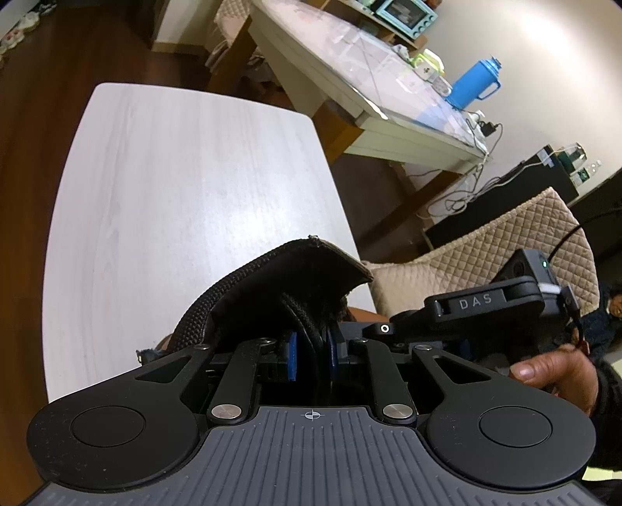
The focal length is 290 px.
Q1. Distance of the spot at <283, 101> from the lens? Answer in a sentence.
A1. Seen from the camera, the spot at <283, 101> lies at a depth of 54.9 in.

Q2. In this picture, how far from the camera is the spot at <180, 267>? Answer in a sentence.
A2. In camera coordinates, the spot at <180, 267> has a depth of 10.5 in.

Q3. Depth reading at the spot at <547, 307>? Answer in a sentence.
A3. In this image, the depth of the spot at <547, 307> is roughly 6.1 in.

